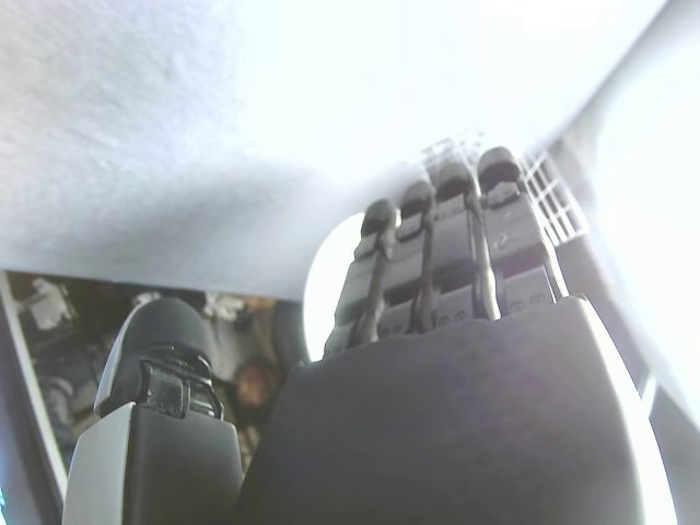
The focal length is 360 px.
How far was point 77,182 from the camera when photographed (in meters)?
0.23

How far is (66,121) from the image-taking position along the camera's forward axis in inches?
7.31

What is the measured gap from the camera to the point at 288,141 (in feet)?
0.94

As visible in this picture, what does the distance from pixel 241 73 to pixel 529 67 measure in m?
0.28

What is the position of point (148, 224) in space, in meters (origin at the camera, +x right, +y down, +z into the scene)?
(-0.197, -0.048, 0.314)

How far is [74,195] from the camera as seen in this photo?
0.24m

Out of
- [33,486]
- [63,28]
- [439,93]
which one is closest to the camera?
[63,28]

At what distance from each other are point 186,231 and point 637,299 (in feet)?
2.31

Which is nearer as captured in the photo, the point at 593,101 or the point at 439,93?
the point at 439,93

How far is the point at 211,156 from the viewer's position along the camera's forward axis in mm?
265

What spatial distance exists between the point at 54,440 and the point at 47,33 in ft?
1.89

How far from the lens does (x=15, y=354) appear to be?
1.613ft

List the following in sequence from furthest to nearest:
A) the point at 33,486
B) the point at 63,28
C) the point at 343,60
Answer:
the point at 33,486
the point at 343,60
the point at 63,28

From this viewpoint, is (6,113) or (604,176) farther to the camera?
(604,176)

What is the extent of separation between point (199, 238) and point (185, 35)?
240 millimetres

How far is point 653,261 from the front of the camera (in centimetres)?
56.9

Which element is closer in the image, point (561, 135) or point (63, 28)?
point (63, 28)

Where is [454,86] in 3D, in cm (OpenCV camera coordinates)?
(7.2, -17.2, 32.3)

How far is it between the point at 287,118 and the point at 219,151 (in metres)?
0.06

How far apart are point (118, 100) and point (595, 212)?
685 millimetres

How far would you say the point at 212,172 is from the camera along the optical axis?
0.28 m

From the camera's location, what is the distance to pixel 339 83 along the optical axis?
0.827ft

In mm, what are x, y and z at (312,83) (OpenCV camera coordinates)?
(-41, -130, 240)
